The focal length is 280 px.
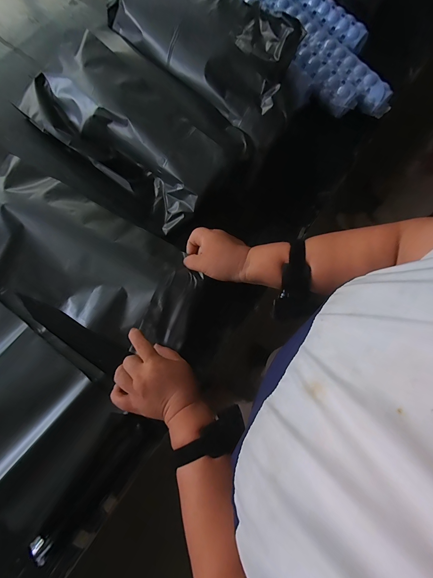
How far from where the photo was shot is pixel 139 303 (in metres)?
0.448

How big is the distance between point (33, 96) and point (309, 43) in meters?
0.538

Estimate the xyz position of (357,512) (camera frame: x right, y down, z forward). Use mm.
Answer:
(74, 118, 145)

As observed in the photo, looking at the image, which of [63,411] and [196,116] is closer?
[63,411]

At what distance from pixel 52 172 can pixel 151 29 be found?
0.306 m

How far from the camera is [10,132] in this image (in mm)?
539

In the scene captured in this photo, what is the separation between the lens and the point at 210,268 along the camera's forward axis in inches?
15.96

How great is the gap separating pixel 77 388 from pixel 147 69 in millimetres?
546

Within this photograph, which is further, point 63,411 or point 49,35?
point 49,35

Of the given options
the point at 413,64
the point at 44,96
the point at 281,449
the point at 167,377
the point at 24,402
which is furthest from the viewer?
the point at 413,64

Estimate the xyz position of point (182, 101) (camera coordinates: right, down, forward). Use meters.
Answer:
(-0.058, -0.319, 0.476)

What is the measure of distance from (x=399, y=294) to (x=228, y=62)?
46.8 centimetres

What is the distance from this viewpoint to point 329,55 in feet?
1.824

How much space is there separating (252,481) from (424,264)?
0.215 metres

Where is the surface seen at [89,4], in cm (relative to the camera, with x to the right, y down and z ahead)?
(-27.7, -62.0, 61.4)

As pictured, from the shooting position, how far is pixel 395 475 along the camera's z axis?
0.146 m

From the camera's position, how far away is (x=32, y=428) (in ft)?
1.400

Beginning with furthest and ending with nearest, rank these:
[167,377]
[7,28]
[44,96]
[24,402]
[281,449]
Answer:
[7,28], [44,96], [24,402], [167,377], [281,449]

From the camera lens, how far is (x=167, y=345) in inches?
17.91

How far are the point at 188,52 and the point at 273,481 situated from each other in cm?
61.8

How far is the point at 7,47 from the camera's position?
57.3cm

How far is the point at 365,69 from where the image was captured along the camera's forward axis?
1.764 feet

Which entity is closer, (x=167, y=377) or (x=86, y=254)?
(x=167, y=377)
